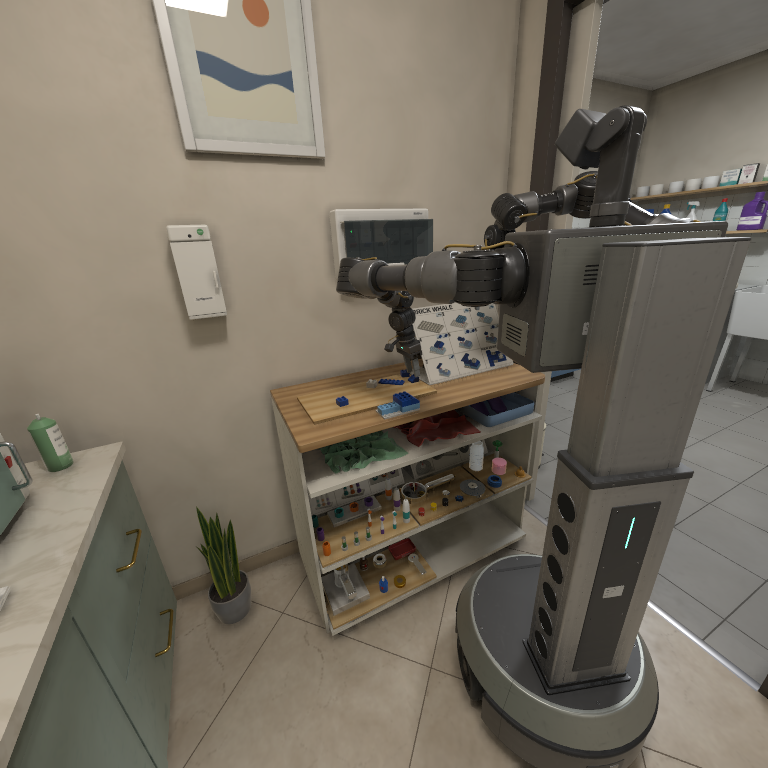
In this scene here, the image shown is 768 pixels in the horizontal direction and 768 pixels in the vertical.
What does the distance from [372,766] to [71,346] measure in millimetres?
1487

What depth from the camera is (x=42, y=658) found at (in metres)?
0.53

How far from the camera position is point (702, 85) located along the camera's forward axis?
3.12 meters

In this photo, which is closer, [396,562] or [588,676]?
[588,676]

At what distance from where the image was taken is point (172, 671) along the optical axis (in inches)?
47.76

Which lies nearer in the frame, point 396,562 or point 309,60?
point 309,60

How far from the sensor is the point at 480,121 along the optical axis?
1401 millimetres

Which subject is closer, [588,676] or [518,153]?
[588,676]

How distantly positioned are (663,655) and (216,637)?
1585 mm

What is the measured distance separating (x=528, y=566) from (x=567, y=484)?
2.209 ft

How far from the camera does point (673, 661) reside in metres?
1.17

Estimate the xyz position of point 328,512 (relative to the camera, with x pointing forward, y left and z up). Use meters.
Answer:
(1.349, 0.214, -0.496)

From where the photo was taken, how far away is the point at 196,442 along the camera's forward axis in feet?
4.28

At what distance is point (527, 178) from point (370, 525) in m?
1.53

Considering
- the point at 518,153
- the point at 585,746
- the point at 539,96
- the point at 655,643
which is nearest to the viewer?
the point at 585,746

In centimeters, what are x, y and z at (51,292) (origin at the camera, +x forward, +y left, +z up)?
(99.4, 94.6, 26.0)

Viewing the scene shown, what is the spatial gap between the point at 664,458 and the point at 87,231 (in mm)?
1529

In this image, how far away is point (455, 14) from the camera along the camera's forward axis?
1235mm

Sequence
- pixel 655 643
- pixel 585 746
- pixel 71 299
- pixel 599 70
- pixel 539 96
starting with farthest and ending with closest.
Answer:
pixel 599 70 > pixel 539 96 > pixel 655 643 > pixel 71 299 > pixel 585 746

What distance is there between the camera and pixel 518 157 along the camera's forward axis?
4.828 ft

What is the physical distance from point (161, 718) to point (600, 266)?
153.7 cm

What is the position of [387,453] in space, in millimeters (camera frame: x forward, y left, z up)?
(1181, -12, -235)

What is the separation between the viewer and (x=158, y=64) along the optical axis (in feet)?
3.10
